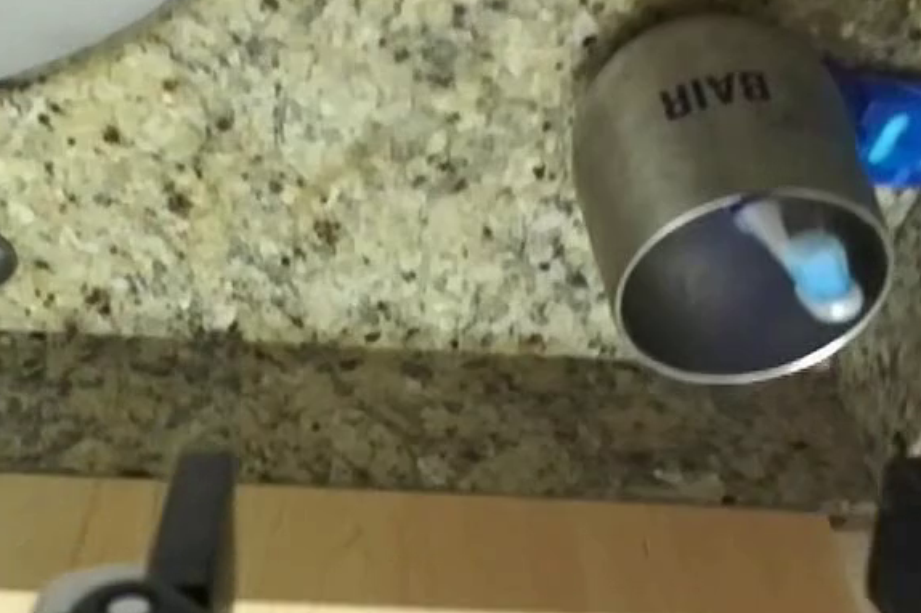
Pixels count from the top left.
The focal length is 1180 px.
I need the width of the toothbrush holder at <705, 161>. Use centimetres. 8.0 centimeters
Give me the longest visible dimension of the toothbrush holder at <705, 161>. Use centimetres. 11.8 centimeters
What depth does the camera see the toothbrush holder at <705, 161> at (centimetres)? 33.0 centimeters
